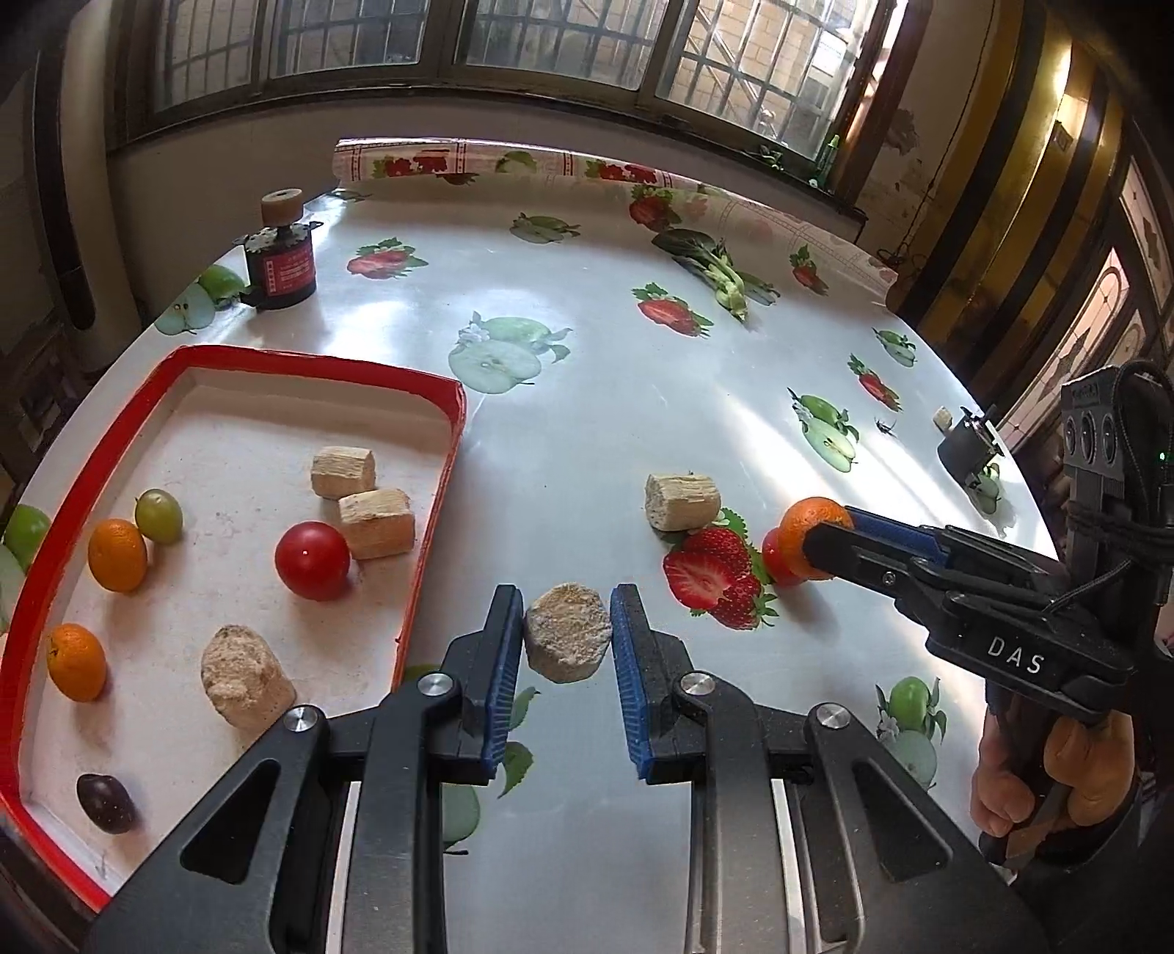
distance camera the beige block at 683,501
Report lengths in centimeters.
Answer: 21.6
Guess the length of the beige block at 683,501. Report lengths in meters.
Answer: 0.041
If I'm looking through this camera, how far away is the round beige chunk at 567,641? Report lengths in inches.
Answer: 4.4
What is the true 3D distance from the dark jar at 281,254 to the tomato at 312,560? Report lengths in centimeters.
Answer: 25.4
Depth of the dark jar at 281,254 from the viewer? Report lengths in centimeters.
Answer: 25.9
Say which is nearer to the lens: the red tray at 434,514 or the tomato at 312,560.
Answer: tomato
